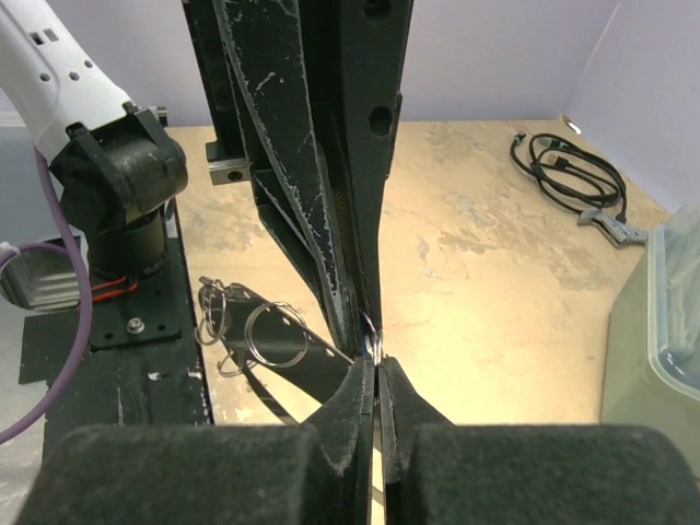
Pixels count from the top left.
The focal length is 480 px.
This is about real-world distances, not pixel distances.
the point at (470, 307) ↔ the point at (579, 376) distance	127 mm
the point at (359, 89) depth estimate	139 mm
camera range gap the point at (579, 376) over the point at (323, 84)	312 mm
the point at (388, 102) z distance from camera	144 mm
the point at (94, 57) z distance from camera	595 mm
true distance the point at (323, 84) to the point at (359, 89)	11 mm
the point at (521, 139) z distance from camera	778 mm
